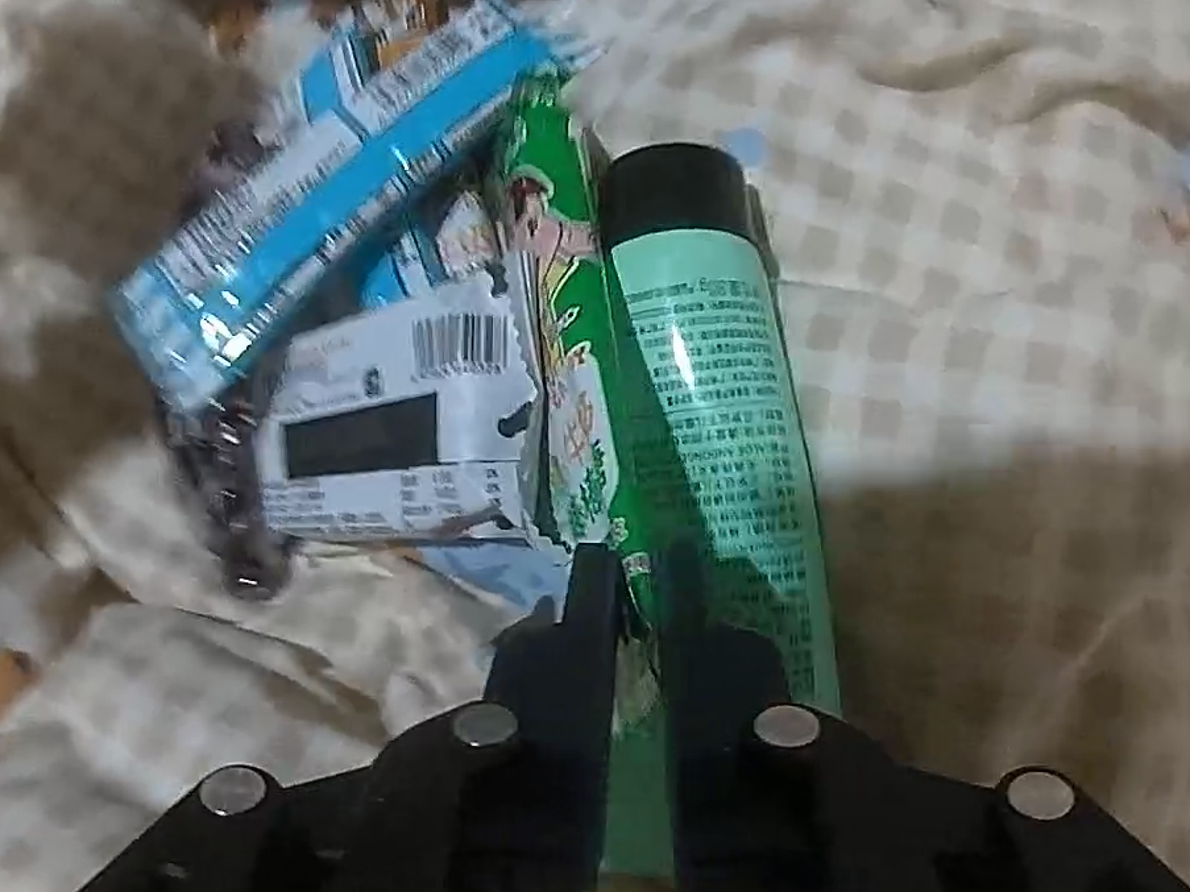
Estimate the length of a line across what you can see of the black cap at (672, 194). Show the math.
True size ≈ 2.6 cm
Edge pixels: (598, 198), (747, 191)
Apparent size = sqrt((747 - 598)^2 + (198 - 191)^2) = 149 px
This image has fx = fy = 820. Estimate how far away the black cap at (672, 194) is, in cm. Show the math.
Distance = focal length * true size / apparent size = 820 * 2.6 / 149 = 14.3 cm
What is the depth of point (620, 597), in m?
0.11
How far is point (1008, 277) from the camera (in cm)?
14.4
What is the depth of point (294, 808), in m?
0.07
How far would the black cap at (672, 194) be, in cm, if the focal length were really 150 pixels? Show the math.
Distance = focal length * true size / apparent size = 150 * 2.6 / 149 = 2.6 cm
